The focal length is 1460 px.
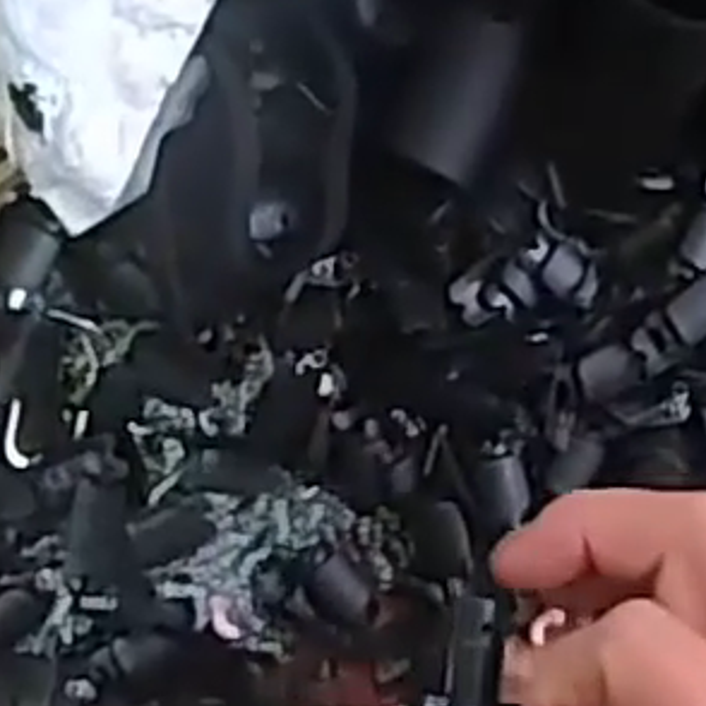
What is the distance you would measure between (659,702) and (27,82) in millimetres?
182

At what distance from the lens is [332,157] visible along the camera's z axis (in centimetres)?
34.3

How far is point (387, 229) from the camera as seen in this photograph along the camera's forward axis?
0.36 metres

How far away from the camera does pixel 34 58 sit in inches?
12.29

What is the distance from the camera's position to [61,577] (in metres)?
0.36

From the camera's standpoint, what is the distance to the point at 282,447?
0.37 m

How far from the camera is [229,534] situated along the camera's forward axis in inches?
14.32

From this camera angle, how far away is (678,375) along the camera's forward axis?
0.36 metres

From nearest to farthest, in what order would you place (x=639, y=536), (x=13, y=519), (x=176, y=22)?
(x=639, y=536) < (x=176, y=22) < (x=13, y=519)

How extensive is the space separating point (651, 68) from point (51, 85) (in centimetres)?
13.9

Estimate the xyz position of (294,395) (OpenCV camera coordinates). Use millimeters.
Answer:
(-15, 11, 366)

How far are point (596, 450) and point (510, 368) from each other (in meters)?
0.03

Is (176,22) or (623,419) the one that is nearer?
(176,22)

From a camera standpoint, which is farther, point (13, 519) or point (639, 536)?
point (13, 519)

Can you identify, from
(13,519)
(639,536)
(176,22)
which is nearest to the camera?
(639,536)

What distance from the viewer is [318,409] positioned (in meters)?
0.36

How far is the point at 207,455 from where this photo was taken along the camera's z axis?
36.6cm

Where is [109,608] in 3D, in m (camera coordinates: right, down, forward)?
(-0.060, 0.063, 0.358)

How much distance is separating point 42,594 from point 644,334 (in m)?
0.16

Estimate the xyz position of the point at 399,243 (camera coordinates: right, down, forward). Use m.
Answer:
(0.012, -0.027, 0.363)

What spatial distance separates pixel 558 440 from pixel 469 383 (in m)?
0.03

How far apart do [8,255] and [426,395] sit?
108mm

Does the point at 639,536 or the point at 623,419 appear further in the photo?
the point at 623,419
